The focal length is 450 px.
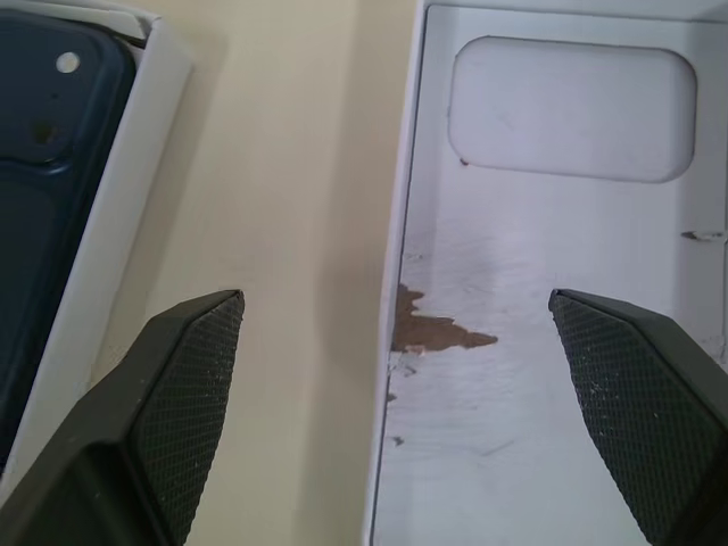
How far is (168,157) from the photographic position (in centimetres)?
15.5

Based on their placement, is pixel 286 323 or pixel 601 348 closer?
pixel 601 348

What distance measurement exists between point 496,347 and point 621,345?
2.37 inches

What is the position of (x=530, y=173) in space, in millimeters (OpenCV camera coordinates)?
(54, -31, 141)

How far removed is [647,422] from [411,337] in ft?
0.244

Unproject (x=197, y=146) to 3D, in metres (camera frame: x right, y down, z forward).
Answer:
(-0.056, -0.044, 0.155)

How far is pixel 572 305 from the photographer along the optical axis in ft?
0.305

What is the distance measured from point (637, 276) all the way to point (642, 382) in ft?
0.263

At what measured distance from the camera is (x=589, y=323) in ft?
0.285

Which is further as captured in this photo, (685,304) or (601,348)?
(685,304)

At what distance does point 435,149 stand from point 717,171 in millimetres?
85

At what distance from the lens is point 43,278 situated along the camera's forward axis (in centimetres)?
12.7

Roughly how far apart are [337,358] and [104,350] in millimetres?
77

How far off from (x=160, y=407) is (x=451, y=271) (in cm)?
9.7

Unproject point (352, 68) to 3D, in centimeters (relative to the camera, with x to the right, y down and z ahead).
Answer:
(-0.2, -7.0, 15.3)

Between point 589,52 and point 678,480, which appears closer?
point 678,480

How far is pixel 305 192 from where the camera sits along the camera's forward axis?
5.87 inches

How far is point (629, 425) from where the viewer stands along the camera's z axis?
0.241 ft

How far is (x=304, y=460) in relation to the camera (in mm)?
136

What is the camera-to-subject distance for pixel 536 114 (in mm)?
144

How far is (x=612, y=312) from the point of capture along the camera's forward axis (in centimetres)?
8.1
